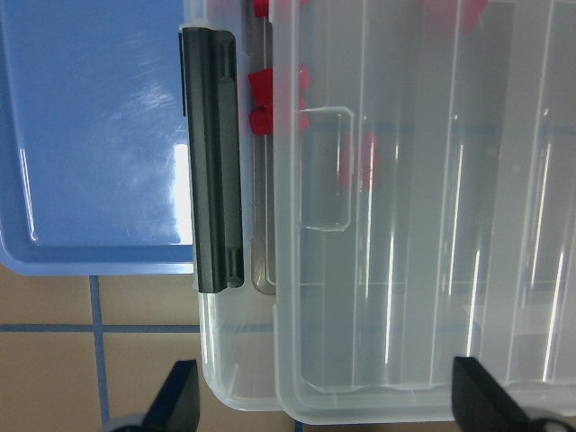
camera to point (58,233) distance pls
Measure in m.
0.46 meters

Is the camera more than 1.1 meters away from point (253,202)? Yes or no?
no

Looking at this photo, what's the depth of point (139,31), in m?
0.42 meters

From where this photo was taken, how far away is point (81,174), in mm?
451 millimeters

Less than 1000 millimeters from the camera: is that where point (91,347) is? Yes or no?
yes

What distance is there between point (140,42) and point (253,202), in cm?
20 centimeters

